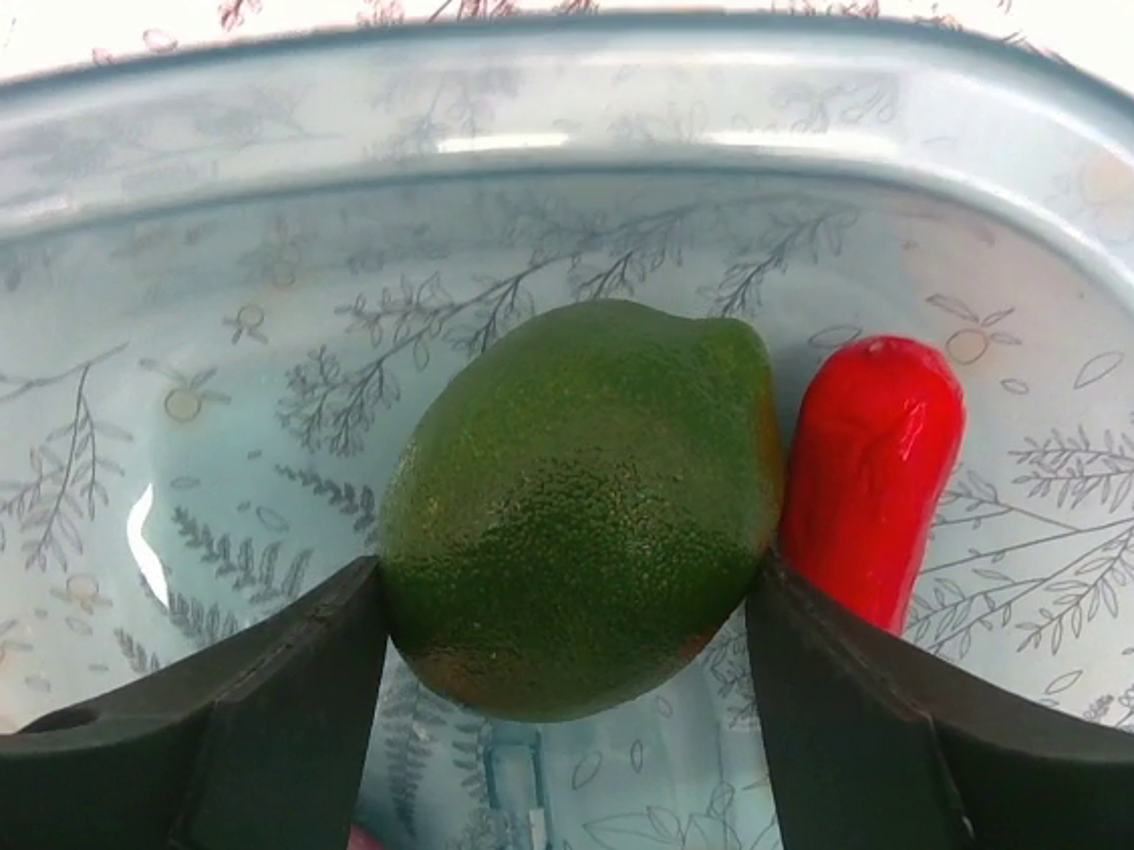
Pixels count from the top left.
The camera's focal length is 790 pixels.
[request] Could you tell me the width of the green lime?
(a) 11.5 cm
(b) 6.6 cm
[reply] (b)
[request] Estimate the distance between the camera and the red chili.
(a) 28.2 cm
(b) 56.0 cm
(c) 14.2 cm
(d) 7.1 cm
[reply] (c)
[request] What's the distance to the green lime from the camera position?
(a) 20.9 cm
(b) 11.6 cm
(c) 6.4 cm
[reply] (b)
